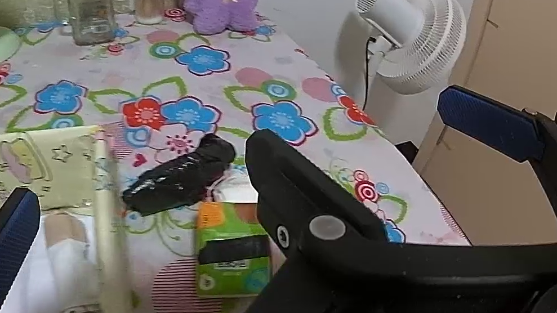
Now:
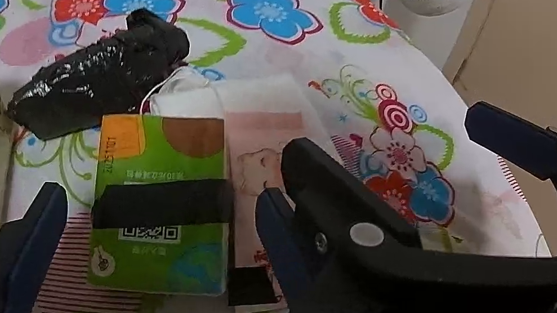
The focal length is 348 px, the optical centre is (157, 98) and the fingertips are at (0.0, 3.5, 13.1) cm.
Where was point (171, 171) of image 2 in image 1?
[240, 232]
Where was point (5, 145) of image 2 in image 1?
[122, 220]
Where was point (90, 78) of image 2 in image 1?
[181, 178]
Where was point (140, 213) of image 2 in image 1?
[225, 254]
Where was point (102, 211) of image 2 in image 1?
[204, 255]
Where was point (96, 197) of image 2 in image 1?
[198, 249]
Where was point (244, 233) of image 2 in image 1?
[276, 262]
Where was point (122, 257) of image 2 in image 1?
[218, 278]
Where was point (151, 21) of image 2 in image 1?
[217, 141]
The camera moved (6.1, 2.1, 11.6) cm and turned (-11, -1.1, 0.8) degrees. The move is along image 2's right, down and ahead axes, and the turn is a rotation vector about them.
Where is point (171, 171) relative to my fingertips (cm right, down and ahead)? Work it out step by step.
In image 1: (240, 232)
Lens distortion: too large to triangulate
Depth ≈ 13.6 cm
Right of the camera = (x - centre x) · depth / focal length = (171 - 157) · 13.6 / 348 = 0.5 cm
Down from the camera = (y - centre y) · depth / focal length = (171 - 98) · 13.6 / 348 = 2.9 cm
Offset = (right, down, depth) - fingertips = (0.5, 2.9, 13.6) - (0.0, 3.5, 13.1) = (0.5, -0.6, 0.5) cm
Between the fingers? maybe
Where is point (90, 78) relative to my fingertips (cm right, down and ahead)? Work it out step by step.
In image 1: (181, 178)
Lens distortion: small
Corrected for the turn = (181, 178) rotated by (11, 1.1, -0.8) degrees = (188, 110)
Disparity in x = 188 - 90 = 98 px
Pixels from centre = 188 - 157 = 31 px
Depth = (focal length · move right - pixels from centre · move ahead) / disparity = (348 · 6.1 - 31 · 11.6) / 98 = (2122.8 - 359.6) / 98 = 1763.2 / 98 = 18.0 cm
Right of the camera = (x - centre x) · depth / focal length = (90 - 157) · 18.0 / 348 = -3.5 cm
Down from the camera = (y - centre y) · depth / focal length = (78 - 98) · 18.0 / 348 = -1.0 cm
Offset = (right, down, depth) - fingertips = (-3.5, -1.0, 18.0) - (0.0, 3.5, 13.1) = (-3.5, -4.5, 4.9) cm
Between the fingers? no
